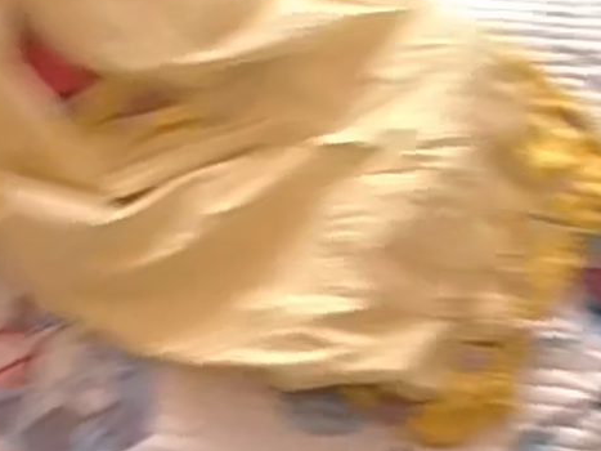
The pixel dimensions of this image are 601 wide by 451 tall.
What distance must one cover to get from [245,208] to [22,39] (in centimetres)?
26.3

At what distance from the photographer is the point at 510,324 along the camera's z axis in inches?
35.69

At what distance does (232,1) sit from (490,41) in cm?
31.5

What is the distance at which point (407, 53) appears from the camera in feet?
3.196

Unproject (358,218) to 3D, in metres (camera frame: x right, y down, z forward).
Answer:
(0.051, -0.007, 0.916)

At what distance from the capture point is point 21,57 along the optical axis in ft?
3.005

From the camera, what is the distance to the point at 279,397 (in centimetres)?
88.3

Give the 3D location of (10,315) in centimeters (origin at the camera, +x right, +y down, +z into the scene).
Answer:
(-25.9, 8.0, 89.6)

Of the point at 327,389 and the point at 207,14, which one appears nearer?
the point at 327,389

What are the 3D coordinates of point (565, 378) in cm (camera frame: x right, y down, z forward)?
(22.4, 12.8, 90.9)

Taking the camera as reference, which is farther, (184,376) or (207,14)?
(207,14)

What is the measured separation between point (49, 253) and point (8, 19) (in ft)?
0.735

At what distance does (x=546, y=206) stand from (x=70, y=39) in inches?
19.24

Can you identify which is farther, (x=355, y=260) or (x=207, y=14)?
(x=207, y=14)

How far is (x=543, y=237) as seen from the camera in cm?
96.0

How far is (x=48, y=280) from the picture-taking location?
89.7cm

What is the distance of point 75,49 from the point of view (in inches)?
37.02

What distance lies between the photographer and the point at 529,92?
1.071 metres

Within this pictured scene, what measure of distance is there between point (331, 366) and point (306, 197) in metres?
0.163

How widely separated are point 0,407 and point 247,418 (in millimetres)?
210

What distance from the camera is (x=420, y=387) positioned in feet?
2.876
